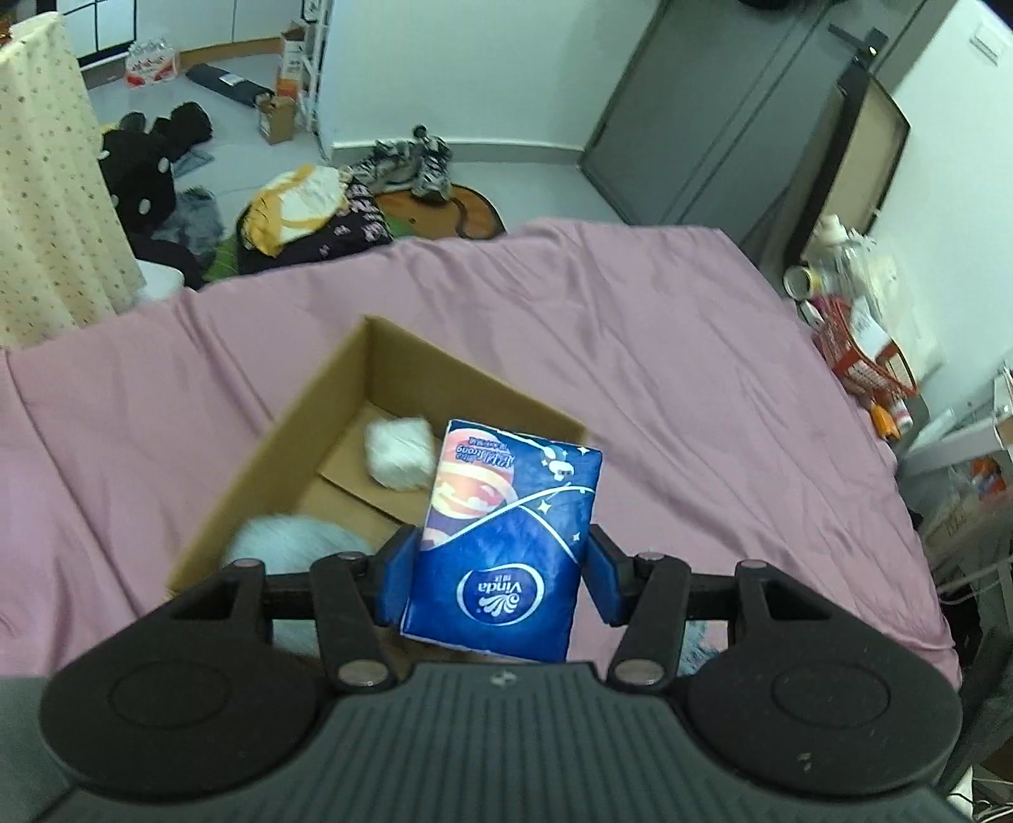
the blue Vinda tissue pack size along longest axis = 0.06 m
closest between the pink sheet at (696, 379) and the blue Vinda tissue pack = the blue Vinda tissue pack
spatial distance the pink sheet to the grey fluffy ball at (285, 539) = 0.40 m
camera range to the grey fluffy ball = 0.20 m
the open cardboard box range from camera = 0.25 m
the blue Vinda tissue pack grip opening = 0.04 m
